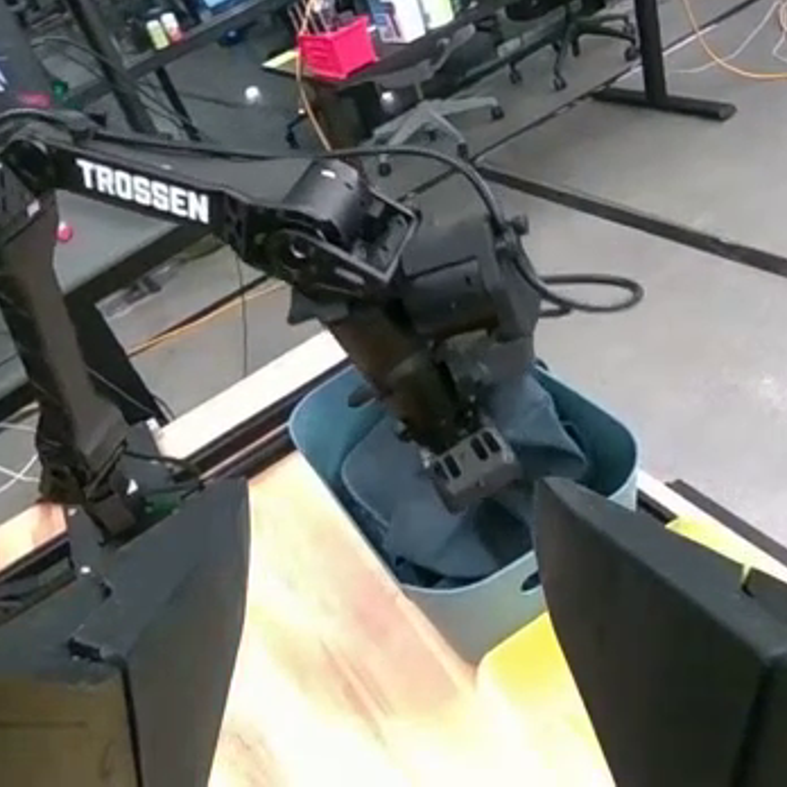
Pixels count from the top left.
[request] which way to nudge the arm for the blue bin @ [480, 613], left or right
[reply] It's right for the blue bin @ [480, 613].
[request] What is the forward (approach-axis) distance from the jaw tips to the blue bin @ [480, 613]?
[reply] 290 mm ahead.
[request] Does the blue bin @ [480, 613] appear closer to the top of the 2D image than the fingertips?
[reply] No.
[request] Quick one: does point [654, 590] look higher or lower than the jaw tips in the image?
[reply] Point [654, 590] is lower in the image.
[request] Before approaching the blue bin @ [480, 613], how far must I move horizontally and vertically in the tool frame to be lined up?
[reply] It's 81 mm right and 247 mm down in the gripper's frame.
